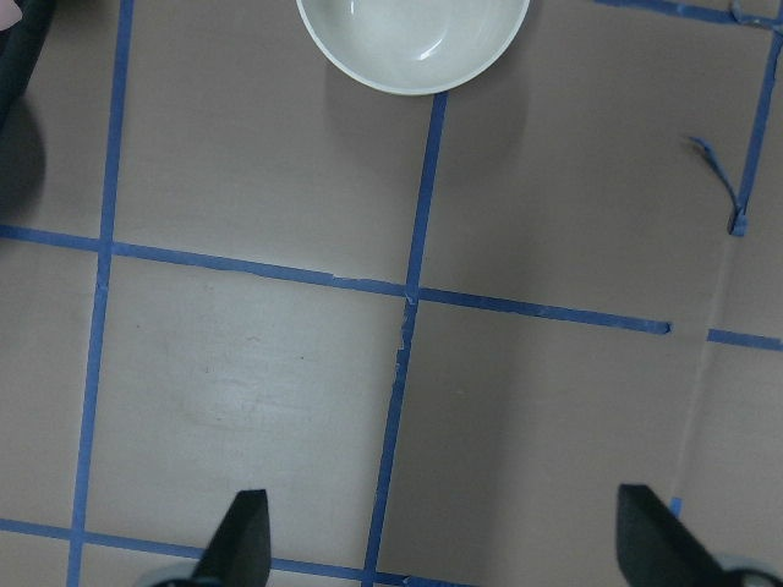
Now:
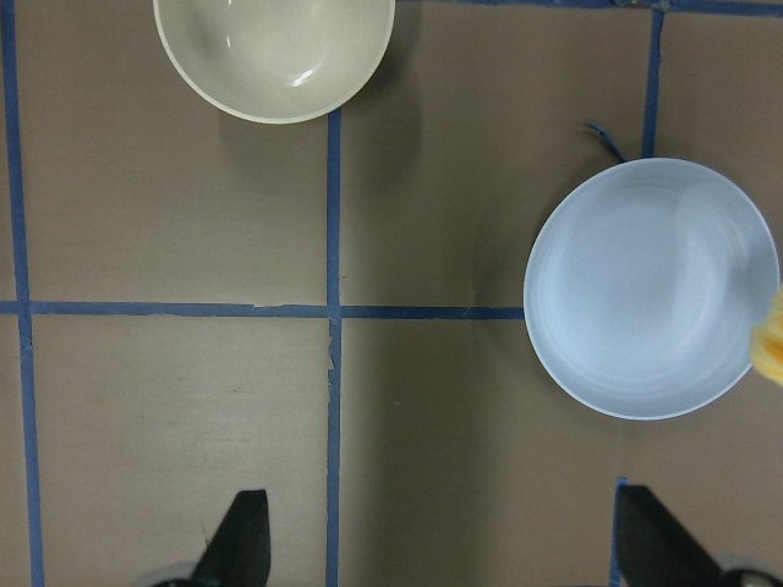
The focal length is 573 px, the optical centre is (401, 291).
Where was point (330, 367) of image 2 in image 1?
[401, 347]
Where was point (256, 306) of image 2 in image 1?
[335, 276]
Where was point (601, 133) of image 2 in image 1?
[705, 149]
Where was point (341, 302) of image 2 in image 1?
[421, 284]
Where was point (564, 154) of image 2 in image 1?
[665, 164]
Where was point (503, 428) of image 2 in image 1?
[562, 432]
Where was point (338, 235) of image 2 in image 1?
[427, 216]
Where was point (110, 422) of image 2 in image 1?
[174, 373]
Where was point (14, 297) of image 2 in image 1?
[96, 235]
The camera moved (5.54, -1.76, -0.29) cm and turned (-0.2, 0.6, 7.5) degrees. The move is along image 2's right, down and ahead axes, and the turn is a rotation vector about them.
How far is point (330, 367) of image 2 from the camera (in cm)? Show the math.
In image 1: (401, 347)
Lens distortion: small
With the camera's turn undone = (401, 347) rotated by (0.2, -0.6, -7.5) degrees = (402, 345)
Parallax in x = 402 - 330 = 72 px
Pixels from centre = 402 - 401 = 1 px
Depth = (focal length × move right - pixels from centre × move ahead) / parallax = (573 × 5.54 - 1 × (-0.29)) / 72 = (3174.42 - (-0.29)) / 72 = 3174.71 / 72 = 44.1 cm
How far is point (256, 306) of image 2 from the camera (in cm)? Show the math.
In image 1: (335, 276)
Lens distortion: small
With the camera's turn undone = (335, 276) rotated by (0.2, -0.6, -7.5) degrees = (327, 283)
Parallax in x = 327 - 256 = 71 px
Pixels from centre = 327 - 401 = -74 px
Depth = (focal length × move right - pixels from centre × move ahead) / parallax = (573 × 5.54 - (-74) × (-0.29)) / 71 = (3174.42 - 21.46) / 71 = 3152.96 / 71 = 44.4 cm
